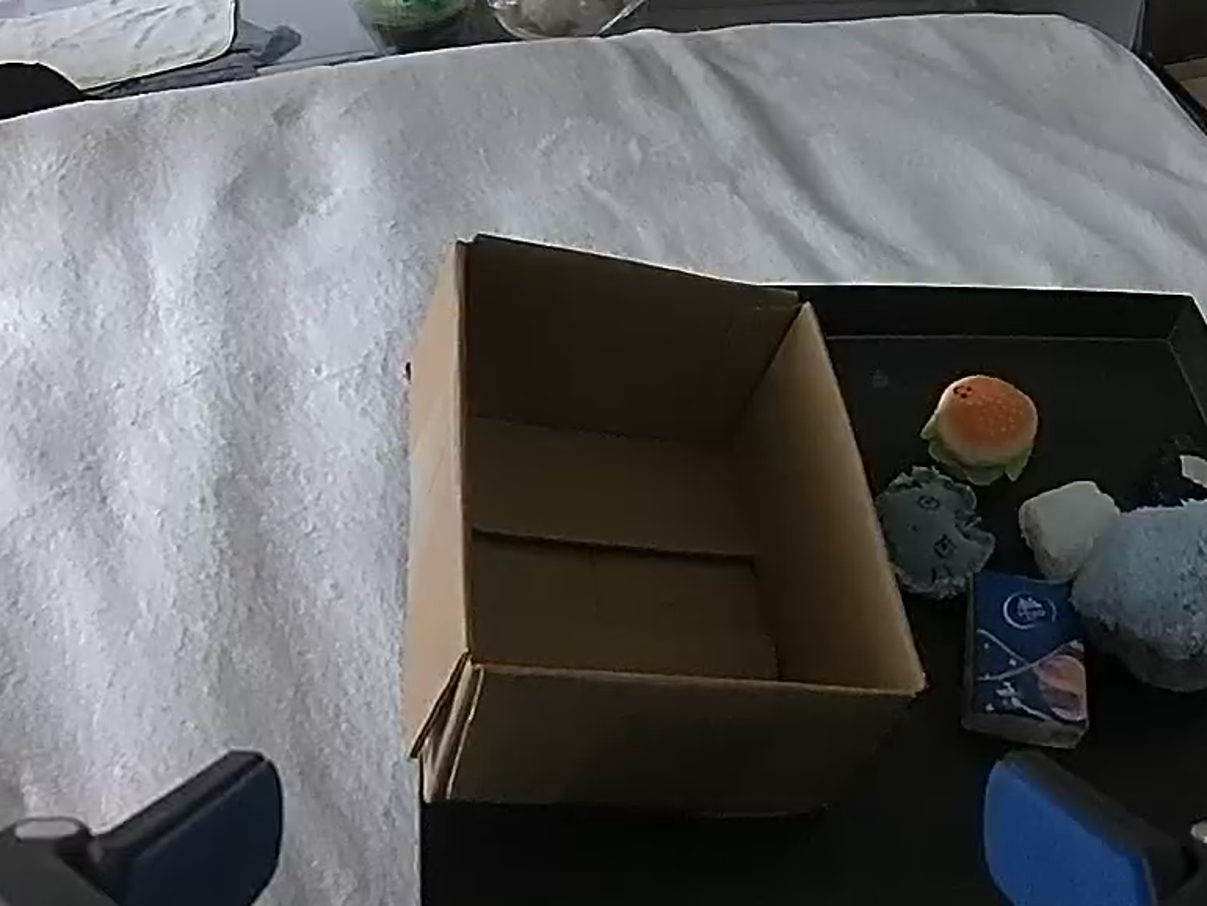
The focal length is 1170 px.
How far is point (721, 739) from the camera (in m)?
0.34
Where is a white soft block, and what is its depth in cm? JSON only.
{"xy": [1068, 529], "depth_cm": 45.7}
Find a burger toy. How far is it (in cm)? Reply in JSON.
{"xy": [985, 427], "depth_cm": 48.5}
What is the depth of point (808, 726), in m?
0.33
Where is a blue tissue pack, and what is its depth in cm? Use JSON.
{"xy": [1029, 662], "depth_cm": 42.0}
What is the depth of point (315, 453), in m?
0.50
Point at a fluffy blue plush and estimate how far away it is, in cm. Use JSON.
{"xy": [1185, 596], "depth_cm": 39.1}
